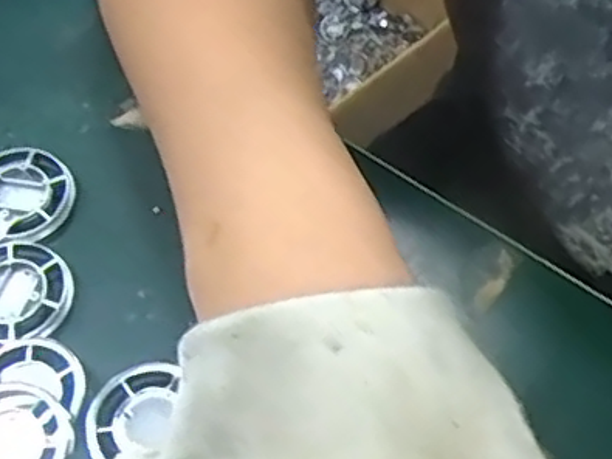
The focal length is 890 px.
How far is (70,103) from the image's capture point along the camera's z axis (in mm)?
360

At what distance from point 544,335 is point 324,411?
14.0cm

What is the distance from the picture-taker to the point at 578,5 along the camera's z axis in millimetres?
312

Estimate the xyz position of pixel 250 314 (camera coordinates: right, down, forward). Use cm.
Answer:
(-1.3, 1.9, 20.4)

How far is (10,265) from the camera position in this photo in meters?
0.31

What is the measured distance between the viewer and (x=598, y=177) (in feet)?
1.16

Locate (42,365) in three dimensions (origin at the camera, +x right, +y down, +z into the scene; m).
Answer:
(-0.086, 0.044, 0.293)

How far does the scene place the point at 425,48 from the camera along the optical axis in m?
0.91

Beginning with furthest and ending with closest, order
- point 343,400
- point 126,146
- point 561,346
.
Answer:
point 126,146 → point 561,346 → point 343,400

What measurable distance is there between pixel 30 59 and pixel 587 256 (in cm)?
25.2

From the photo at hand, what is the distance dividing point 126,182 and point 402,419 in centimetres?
18.7

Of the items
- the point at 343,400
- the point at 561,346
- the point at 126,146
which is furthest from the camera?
the point at 126,146

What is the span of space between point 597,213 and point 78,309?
0.21 metres

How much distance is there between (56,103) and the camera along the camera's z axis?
0.36 meters

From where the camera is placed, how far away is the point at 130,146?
1.147 feet

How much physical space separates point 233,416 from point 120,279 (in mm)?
133

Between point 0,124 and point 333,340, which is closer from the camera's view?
point 333,340

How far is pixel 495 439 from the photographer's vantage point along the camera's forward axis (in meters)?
0.19

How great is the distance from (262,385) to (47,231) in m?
0.16

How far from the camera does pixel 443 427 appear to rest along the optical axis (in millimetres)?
188

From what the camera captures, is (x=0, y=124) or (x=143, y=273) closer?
(x=143, y=273)

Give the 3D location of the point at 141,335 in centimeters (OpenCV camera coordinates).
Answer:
(-5.6, 3.6, 30.8)

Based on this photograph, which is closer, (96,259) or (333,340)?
(333,340)
